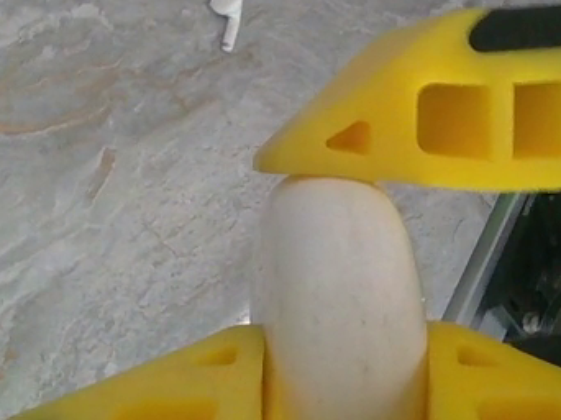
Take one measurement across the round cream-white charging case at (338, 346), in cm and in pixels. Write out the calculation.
Actual size ~ 1.8 cm
Edge pixels: (266, 346), (427, 346)
Apparent size = 427 - 266 = 161 px
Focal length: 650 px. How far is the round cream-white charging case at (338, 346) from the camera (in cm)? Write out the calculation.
Distance from the camera = focal length * actual size / apparent size = 650 * 1.8 / 161 = 7.3 cm
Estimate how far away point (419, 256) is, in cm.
37.9
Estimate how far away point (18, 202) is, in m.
0.246
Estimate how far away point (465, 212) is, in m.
0.418
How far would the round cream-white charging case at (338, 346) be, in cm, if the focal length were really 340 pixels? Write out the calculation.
Distance from the camera = focal length * actual size / apparent size = 340 * 1.8 / 161 = 3.8 cm
